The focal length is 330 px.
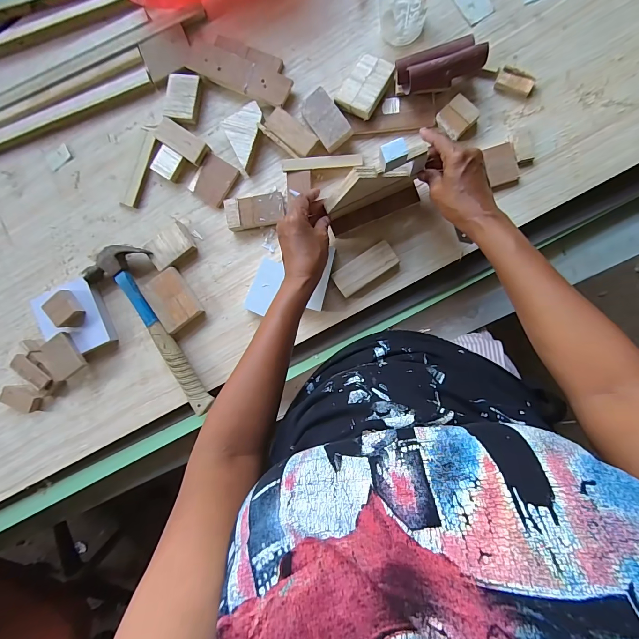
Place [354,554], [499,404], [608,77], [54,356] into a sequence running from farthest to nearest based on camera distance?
[54,356]
[608,77]
[499,404]
[354,554]

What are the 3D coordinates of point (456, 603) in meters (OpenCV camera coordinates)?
(0.055, 0.115, 0.135)

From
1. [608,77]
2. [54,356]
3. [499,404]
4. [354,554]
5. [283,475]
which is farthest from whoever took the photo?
[54,356]

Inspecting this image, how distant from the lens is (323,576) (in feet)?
0.51

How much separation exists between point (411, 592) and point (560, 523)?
0.07 meters

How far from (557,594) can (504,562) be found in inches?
0.78

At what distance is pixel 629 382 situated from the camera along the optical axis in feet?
0.87

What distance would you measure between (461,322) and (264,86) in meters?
0.45

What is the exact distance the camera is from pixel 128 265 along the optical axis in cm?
51.3

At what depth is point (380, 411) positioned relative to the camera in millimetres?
268

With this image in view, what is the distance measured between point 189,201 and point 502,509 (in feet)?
1.74

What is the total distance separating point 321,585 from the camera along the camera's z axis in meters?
0.15

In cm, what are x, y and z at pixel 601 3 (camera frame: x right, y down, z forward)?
(36.2, -40.5, 42.7)

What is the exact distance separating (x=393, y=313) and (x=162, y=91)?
1.591 feet

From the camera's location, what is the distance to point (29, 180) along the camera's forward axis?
54.3 centimetres

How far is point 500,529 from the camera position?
15.6cm

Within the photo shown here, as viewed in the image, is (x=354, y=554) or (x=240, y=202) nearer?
(x=354, y=554)

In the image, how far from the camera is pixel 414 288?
0.48 metres

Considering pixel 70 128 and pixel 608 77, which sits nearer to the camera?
pixel 608 77

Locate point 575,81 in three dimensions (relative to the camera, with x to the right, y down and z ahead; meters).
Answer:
(0.334, -0.312, 0.436)

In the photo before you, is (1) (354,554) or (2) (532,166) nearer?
(1) (354,554)

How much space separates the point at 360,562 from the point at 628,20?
67.6 centimetres

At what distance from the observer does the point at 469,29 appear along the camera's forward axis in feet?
1.48
